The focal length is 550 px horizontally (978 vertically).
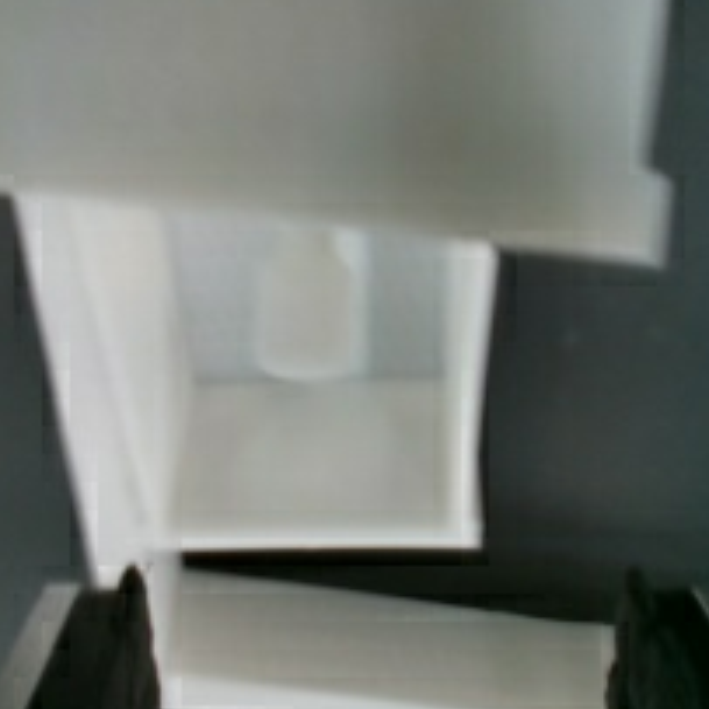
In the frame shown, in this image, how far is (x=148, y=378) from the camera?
18.5 centimetres

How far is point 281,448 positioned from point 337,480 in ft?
0.07

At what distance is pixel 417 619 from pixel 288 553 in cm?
6.3

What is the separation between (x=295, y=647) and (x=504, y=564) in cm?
9.7

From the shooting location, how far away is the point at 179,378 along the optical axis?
206mm

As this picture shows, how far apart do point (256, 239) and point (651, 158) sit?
12.7 cm

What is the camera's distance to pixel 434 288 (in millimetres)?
192

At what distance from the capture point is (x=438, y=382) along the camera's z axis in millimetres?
210

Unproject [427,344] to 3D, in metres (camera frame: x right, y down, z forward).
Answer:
(0.027, -0.002, 0.202)

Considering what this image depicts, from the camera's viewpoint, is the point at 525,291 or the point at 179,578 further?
the point at 179,578

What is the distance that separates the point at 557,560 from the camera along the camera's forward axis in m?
0.25

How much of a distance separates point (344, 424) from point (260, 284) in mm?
46

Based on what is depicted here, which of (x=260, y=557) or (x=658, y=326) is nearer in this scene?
(x=658, y=326)

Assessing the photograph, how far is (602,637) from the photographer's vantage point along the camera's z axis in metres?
0.27

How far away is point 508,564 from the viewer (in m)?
0.25

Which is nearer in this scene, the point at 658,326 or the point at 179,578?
the point at 658,326

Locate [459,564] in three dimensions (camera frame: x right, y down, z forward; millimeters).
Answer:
(48, 54, 253)

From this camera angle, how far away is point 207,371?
20.6 centimetres

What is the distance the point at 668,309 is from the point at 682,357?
0.02 meters

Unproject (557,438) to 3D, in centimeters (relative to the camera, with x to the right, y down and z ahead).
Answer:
(8.1, 1.9, 22.3)

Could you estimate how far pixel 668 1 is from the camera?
15.5cm
